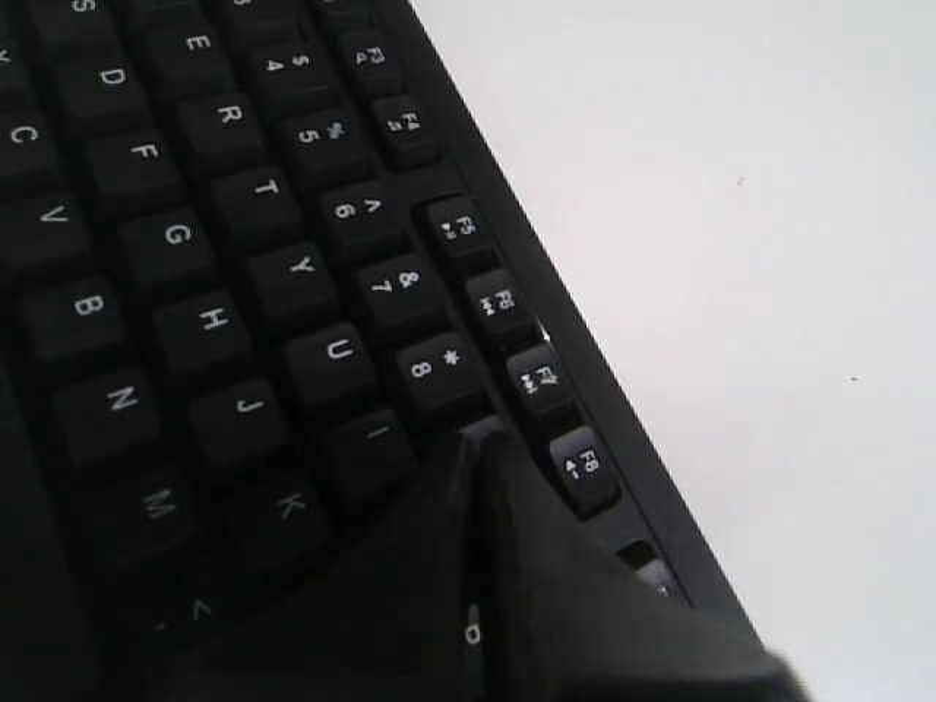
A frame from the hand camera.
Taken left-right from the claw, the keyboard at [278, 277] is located 38 millimeters left.
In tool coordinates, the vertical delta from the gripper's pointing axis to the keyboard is 32 millimeters up.
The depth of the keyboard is 141 millimeters.
